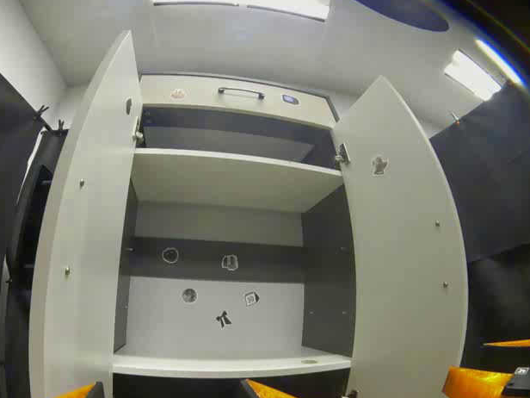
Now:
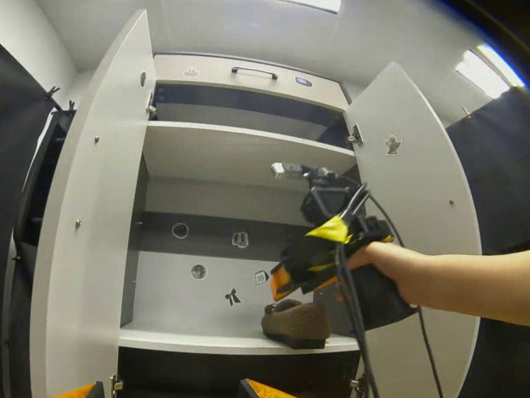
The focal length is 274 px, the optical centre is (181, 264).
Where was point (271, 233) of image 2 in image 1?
[260, 254]
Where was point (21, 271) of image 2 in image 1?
[15, 295]
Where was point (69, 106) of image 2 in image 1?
[58, 125]
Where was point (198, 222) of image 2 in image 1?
[187, 246]
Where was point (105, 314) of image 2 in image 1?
[99, 340]
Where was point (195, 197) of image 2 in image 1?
[184, 221]
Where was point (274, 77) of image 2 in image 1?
[260, 96]
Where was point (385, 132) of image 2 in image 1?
[371, 151]
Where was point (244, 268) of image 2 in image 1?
[234, 290]
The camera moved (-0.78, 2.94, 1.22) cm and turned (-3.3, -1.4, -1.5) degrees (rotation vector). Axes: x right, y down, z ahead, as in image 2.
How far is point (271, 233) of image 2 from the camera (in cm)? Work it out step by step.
In image 1: (260, 254)
Lens distortion: too large to triangulate
Estimated depth ≈ 73.0 cm
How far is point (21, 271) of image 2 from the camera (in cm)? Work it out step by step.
In image 1: (15, 295)
Lens distortion: too large to triangulate
Estimated depth ≈ 94.6 cm
